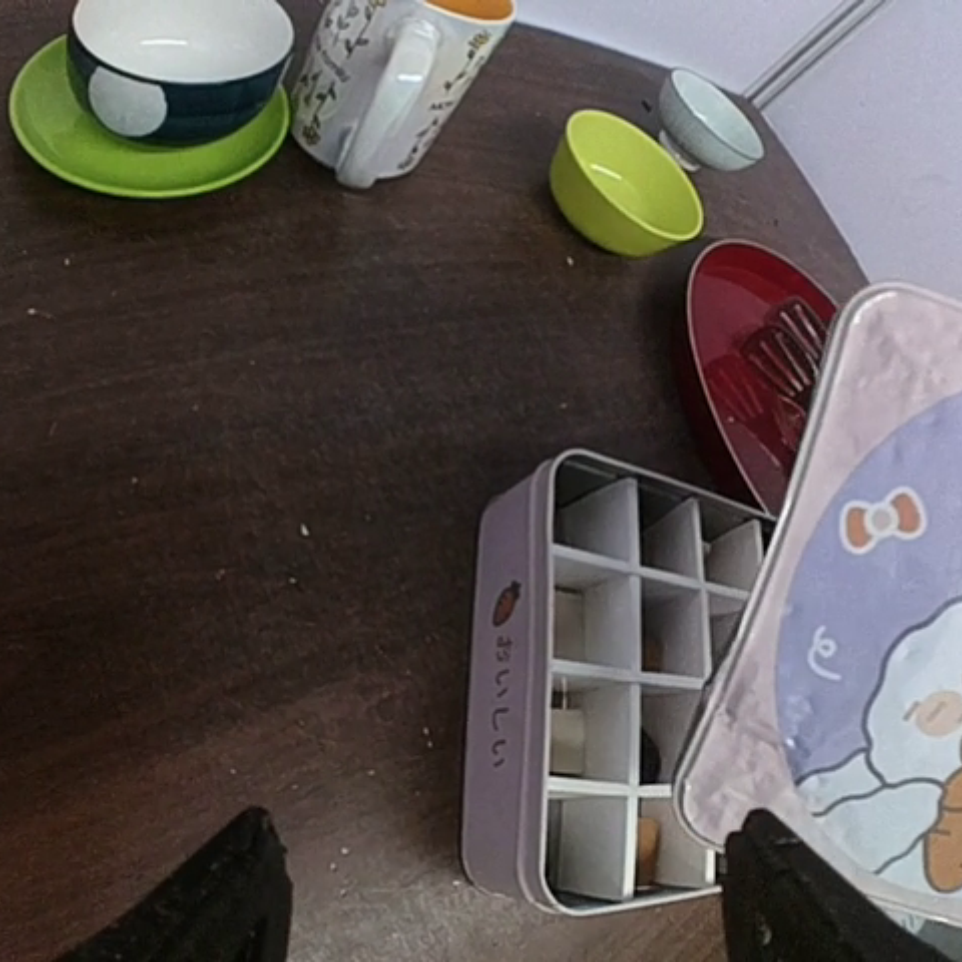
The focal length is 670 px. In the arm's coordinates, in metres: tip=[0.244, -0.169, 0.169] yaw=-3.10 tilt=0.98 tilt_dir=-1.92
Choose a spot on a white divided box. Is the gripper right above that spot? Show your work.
White divided box: pixel (628, 576)
Going straight down, the gripper lands at: (289, 812)
Offset right in the picture ≈ 0.117 m
Offset up in the picture ≈ 0.097 m
Picture right, in the arm's axes = (cos(yaw), sin(yaw)) = (cos(-3.10), sin(-3.10)) = (-0.999, -0.042)
Picture up, in the arm's axes = (-sin(yaw), cos(yaw)) = (0.042, -0.999)
Move = offset right × picture right + offset up × picture up = 0.117 × (-0.999, -0.042) + 0.097 × (0.042, -0.999) = (-0.113, -0.102) m
New position = tip + move = (0.244, -0.169) + (-0.113, -0.102) = (0.131, -0.271) m
Distance to move = √((-0.113)² + (-0.102)²) = 0.152 m
Lined up (within 0.02 m)? 0.152 ≥ 0.02, so no
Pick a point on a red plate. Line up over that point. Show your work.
Red plate: pixel (748, 429)
Going straight down, the gripper lands at: (289, 812)
Offset right in the picture ≈ 0.277 m
Offset up in the picture ≈ 0.245 m
Picture right, in the arm's axes = (cos(yaw), sin(yaw)) = (cos(-3.10), sin(-3.10)) = (-0.999, -0.042)
Picture up, in the arm's axes = (-sin(yaw), cos(yaw)) = (0.042, -0.999)
Move = offset right × picture right + offset up × picture up = 0.277 × (-0.999, -0.042) + 0.245 × (0.042, -0.999) = (-0.266, -0.256) m
New position = tip + move = (0.244, -0.169) + (-0.266, -0.256) = (-0.022, -0.425) m
Distance to move = √((-0.266)² + (-0.256)²) = 0.369 m
Lined up to begin with (within 0.02 m)? 0.369 ≥ 0.02, so no
